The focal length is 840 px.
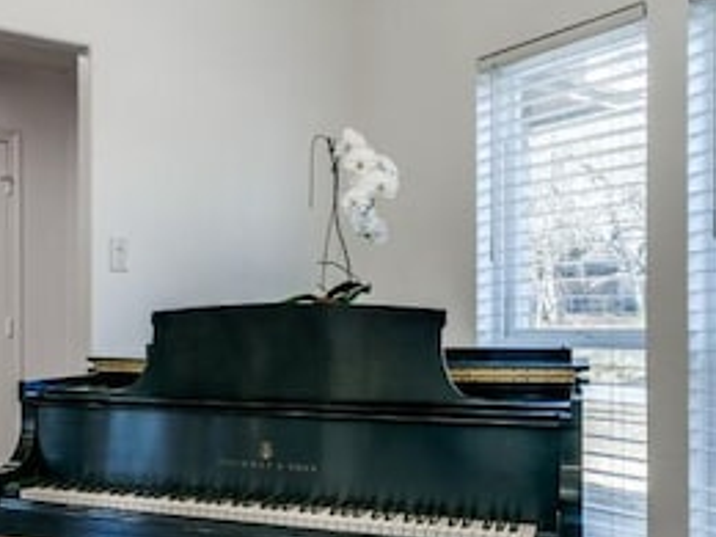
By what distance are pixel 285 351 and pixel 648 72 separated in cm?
155

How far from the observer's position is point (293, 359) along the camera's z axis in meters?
2.08

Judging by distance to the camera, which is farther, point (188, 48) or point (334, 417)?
point (188, 48)

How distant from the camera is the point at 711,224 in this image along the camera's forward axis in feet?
8.83

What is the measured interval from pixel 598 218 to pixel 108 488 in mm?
1877

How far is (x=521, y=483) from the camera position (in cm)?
186

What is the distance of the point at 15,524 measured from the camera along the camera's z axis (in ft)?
6.39

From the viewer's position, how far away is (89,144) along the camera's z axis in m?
3.04

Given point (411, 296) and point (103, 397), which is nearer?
point (103, 397)

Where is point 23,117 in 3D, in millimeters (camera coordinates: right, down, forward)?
(-1883, -840, 4552)

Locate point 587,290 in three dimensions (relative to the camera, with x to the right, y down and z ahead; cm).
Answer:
(77, 9, 303)

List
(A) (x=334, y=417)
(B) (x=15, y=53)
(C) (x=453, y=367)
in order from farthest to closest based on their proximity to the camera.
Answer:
(B) (x=15, y=53)
(C) (x=453, y=367)
(A) (x=334, y=417)

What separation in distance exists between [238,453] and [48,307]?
2.99m

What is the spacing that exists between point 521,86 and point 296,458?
1.89 meters

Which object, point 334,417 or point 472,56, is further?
point 472,56

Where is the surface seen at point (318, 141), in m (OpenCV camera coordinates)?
(-0.20, -0.54, 3.74)

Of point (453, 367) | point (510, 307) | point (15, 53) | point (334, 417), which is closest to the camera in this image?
point (334, 417)

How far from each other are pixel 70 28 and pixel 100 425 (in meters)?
1.61

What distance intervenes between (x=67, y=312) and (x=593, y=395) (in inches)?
118

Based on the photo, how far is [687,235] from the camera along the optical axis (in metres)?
2.72

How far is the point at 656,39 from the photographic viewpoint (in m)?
2.83

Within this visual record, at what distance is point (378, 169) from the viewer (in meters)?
2.79

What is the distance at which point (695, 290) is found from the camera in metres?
2.70
